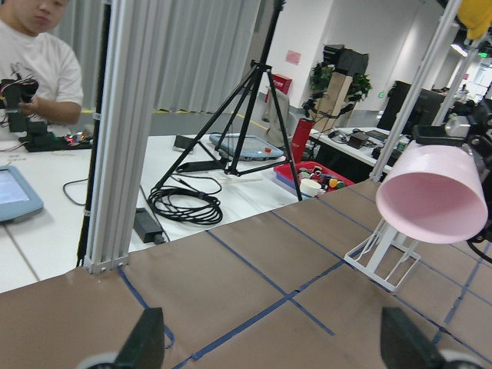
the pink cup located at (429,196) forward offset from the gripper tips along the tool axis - 23.8 centimetres
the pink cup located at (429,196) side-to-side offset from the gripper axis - right 18.6 centimetres
